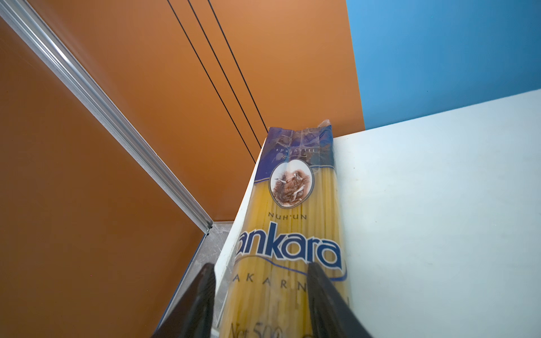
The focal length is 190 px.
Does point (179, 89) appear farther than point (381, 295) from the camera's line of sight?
Yes

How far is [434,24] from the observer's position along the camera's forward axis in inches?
10.52

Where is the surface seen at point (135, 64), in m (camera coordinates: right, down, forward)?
(-0.297, -0.215, 0.434)

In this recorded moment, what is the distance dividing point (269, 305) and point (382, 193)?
0.387 ft

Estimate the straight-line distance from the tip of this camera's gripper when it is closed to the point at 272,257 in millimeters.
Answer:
23

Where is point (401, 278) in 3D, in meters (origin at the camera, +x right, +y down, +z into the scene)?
(0.080, 0.062, 0.110)

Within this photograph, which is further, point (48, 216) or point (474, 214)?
point (48, 216)

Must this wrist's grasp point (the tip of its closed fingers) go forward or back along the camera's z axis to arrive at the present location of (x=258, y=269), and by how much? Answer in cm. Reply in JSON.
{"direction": "forward", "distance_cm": 1.9}

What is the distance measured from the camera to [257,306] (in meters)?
0.100

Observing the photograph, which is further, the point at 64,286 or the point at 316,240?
the point at 64,286

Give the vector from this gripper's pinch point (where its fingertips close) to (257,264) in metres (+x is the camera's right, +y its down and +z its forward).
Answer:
(-0.005, 0.006, 0.021)

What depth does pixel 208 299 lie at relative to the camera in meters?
0.072

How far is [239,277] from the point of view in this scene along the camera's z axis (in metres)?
0.115

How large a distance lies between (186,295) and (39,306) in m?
0.580

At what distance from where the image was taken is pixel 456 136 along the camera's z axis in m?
0.163

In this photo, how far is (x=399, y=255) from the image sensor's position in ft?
0.390

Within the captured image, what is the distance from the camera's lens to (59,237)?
42.2 cm

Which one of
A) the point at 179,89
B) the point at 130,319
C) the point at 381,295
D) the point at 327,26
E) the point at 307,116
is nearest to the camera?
the point at 381,295

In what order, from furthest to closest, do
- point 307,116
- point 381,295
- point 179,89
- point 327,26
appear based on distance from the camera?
point 179,89 → point 307,116 → point 327,26 → point 381,295

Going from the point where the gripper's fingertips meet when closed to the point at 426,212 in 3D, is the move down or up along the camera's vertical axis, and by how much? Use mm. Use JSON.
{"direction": "up", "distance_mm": 20}

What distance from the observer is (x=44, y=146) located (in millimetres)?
420

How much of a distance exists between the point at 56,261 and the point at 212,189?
383mm

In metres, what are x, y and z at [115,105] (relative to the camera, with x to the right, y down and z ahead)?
(-0.416, -0.154, 0.527)

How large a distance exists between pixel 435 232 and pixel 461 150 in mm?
78

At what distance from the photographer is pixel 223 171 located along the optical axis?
582mm

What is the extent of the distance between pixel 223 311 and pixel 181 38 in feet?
1.413

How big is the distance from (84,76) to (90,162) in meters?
0.204
